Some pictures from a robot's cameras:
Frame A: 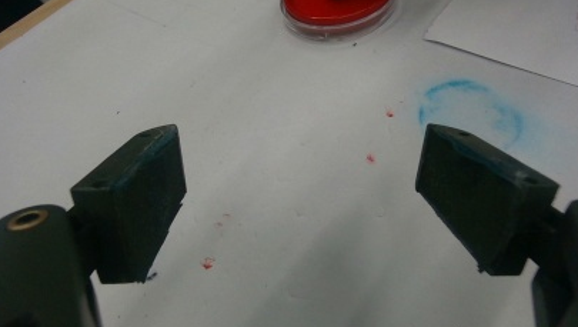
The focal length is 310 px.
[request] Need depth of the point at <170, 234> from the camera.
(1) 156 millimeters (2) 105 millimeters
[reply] (1) 156 millimeters
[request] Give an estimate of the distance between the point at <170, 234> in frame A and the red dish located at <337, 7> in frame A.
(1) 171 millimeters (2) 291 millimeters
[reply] (1) 171 millimeters
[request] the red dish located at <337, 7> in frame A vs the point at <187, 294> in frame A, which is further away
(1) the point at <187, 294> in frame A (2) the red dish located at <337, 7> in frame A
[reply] (2) the red dish located at <337, 7> in frame A
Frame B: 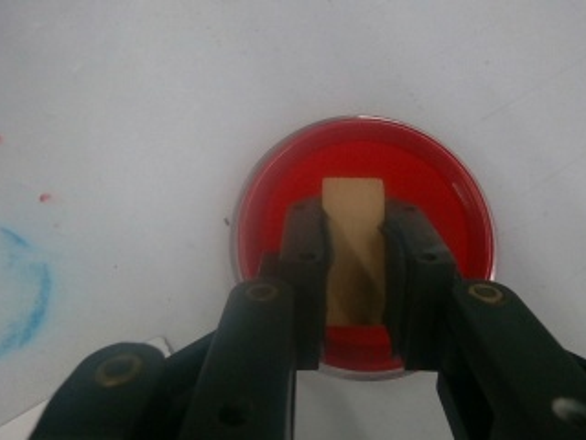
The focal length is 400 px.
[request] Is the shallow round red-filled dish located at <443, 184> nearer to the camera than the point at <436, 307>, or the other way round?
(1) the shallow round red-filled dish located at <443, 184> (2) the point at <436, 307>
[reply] (2) the point at <436, 307>
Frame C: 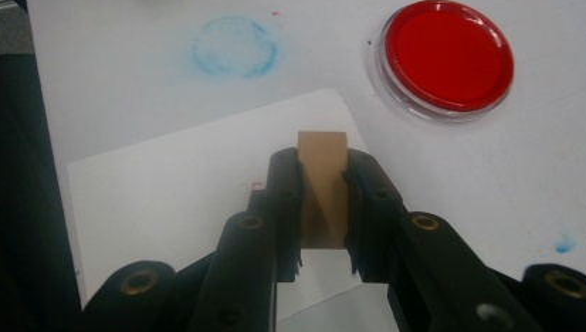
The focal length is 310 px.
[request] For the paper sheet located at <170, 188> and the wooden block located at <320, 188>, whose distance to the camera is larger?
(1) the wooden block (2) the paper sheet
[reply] (2) the paper sheet
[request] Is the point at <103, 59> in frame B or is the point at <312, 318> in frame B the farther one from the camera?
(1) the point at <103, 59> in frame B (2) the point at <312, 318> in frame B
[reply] (1) the point at <103, 59> in frame B
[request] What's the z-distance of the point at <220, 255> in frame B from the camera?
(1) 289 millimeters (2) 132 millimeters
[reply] (2) 132 millimeters
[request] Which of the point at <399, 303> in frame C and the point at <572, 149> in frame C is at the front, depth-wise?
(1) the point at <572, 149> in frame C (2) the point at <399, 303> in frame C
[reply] (2) the point at <399, 303> in frame C
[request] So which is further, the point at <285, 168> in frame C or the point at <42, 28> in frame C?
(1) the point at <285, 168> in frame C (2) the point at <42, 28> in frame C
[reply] (2) the point at <42, 28> in frame C
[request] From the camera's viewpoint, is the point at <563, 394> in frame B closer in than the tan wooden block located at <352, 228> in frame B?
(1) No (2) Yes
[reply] (2) Yes
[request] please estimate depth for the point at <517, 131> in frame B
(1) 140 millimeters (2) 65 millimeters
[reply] (1) 140 millimeters
